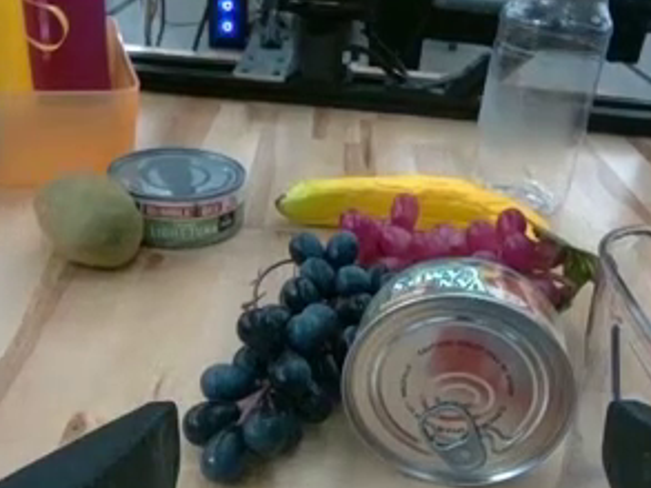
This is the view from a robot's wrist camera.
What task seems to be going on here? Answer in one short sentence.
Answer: A gripper seems to be getting ready to pick up one of the items on the table.
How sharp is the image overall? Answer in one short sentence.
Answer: The image is somewhat soft and slightly blurry.
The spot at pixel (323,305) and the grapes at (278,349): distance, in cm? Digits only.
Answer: 2.7
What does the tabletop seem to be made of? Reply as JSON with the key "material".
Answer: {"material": "wood"}
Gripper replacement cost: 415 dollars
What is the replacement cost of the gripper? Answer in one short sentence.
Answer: The gripper costs 415 dollars to replace.
